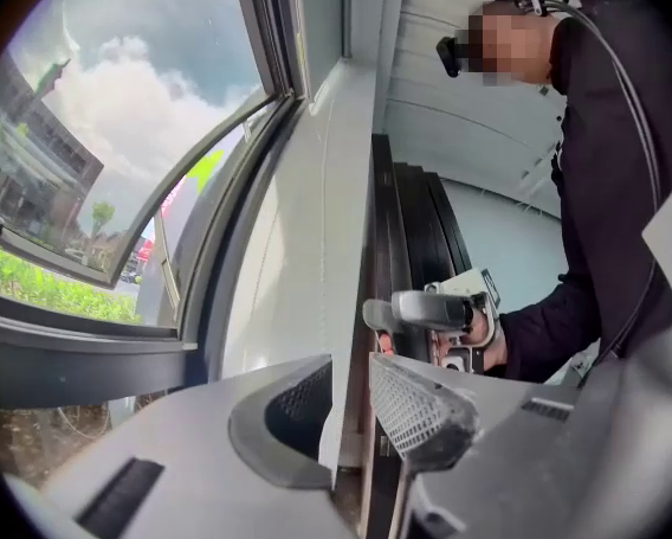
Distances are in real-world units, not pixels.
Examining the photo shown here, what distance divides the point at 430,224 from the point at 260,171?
52.6 cm

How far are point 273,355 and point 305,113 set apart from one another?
2.400ft

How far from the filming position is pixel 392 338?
18.1cm

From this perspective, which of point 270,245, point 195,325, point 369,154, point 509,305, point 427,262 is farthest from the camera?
point 509,305

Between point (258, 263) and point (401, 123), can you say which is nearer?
point (258, 263)

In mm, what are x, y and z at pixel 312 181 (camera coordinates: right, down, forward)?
(-57, -209, 402)

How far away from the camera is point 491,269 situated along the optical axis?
135.4 cm

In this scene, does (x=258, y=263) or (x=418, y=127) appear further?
(x=418, y=127)

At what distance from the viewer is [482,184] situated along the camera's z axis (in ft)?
4.96

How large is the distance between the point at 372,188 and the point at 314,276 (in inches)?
12.11

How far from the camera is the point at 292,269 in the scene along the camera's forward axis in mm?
337

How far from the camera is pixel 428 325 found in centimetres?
13.3

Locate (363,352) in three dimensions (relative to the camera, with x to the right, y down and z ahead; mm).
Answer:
(48, 148, 297)

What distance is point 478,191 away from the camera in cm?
161.8

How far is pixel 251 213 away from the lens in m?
0.37

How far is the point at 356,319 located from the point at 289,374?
24.0 cm

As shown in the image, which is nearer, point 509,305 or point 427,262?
point 427,262

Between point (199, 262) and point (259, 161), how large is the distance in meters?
0.28

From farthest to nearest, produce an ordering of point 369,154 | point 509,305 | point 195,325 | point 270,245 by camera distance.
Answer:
point 509,305, point 369,154, point 270,245, point 195,325

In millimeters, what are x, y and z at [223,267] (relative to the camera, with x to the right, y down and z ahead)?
(-218, -5, 316)

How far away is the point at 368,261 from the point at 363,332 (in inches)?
6.57

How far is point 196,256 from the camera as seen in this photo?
0.913ft

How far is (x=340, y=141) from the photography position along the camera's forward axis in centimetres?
44.6
